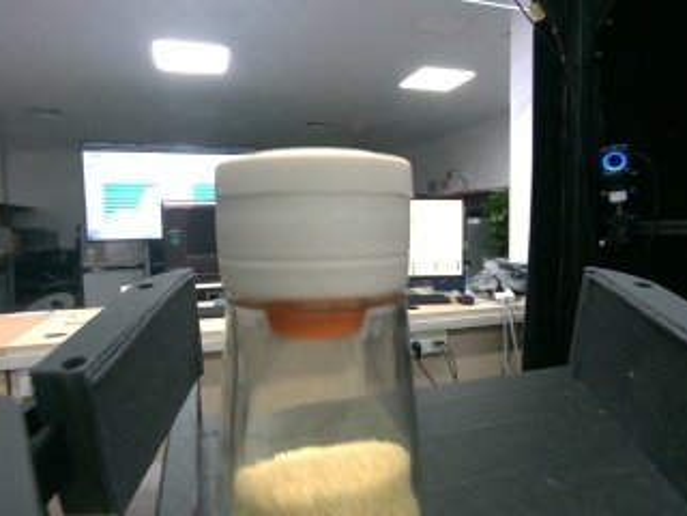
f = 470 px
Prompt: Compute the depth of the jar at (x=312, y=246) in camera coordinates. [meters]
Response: 0.103 m

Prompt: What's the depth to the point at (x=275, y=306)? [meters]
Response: 0.105 m

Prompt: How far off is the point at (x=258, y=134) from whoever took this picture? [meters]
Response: 5.788 m

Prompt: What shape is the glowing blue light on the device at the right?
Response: A round ring

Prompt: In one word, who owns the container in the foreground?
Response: Unknown

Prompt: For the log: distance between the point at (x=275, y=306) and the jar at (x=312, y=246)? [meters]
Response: 0.016 m

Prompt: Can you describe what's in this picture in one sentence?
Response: A clear bottle with a white cap and pale yellow grains inside stands between dark gripper jaws, with an office of desks and lit screens behind it.

